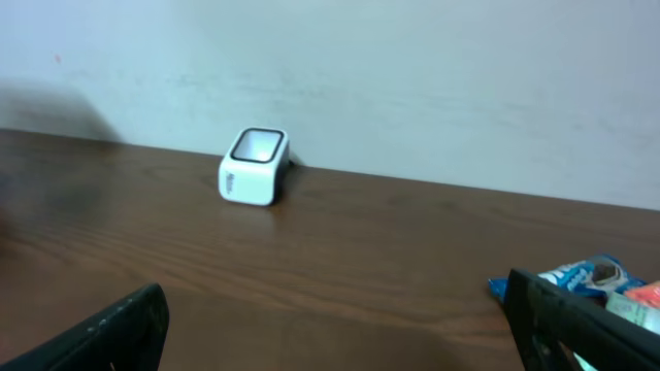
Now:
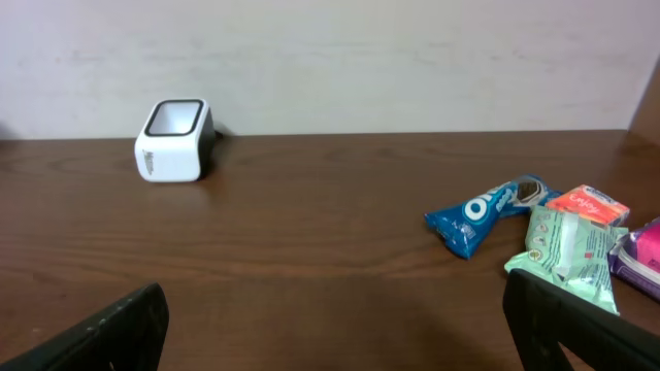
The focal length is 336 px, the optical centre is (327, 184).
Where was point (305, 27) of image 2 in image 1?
[389, 77]
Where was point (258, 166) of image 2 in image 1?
[324, 200]
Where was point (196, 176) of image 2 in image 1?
[268, 202]
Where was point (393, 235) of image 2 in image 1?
[453, 294]
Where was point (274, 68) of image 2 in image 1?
[353, 110]
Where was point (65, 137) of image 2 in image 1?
[158, 146]
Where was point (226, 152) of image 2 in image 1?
[296, 181]
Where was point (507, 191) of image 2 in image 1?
[582, 271]
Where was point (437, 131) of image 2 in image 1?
[505, 190]
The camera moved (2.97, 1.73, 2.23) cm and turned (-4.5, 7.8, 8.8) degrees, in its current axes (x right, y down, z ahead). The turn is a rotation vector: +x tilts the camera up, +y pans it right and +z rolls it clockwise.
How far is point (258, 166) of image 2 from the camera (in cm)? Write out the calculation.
In image 1: (324, 200)
Lens distortion: small
Corrected for the turn = (324, 200) rotated by (4.5, -7.8, -8.8) degrees = (279, 177)
Disparity in x = 279 - 258 = 21 px
Pixels from centre = 279 - 327 = -48 px
Depth = (focal length * move right - pixels from centre * move ahead) / disparity = (336 * 2.97 - (-48) * 2.23) / 21 = (997.92 - (-107.04)) / 21 = 1104.96 / 21 = 52.6 cm
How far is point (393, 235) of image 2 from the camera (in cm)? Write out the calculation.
In image 1: (453, 294)
Lens distortion: small
Corrected for the turn = (453, 294) rotated by (4.5, -7.8, -8.8) degrees = (414, 246)
Disparity in x = 414 - 393 = 21 px
Pixels from centre = 414 - 327 = 87 px
Depth = (focal length * move right - pixels from centre * move ahead) / disparity = (336 * 2.97 - 87 * 2.23) / 21 = (997.92 - 194.01) / 21 = 803.91 / 21 = 38.3 cm
